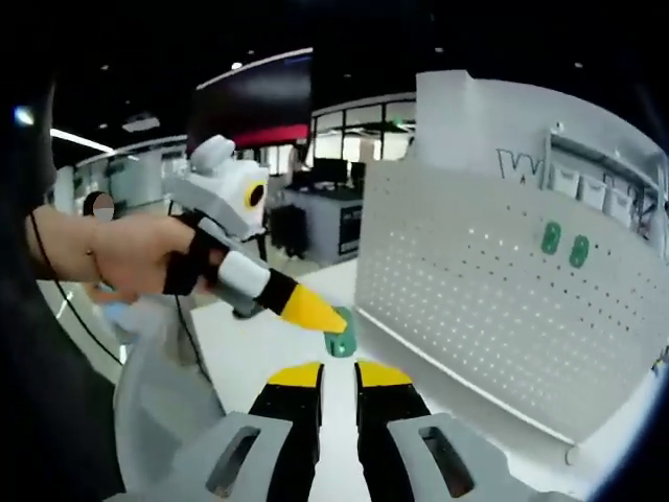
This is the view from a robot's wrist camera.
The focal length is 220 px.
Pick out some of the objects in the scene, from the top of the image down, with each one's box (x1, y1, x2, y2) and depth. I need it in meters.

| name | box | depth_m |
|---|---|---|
| large black television | [187, 49, 313, 153] | 0.556 |
| black computer monitor | [312, 158, 348, 184] | 2.940 |
| black computer monitor | [350, 162, 366, 182] | 3.785 |
| black computer monitor | [291, 170, 313, 189] | 2.858 |
| black office chair | [270, 205, 307, 259] | 2.666 |
| green plastic part | [324, 306, 356, 358] | 0.164 |

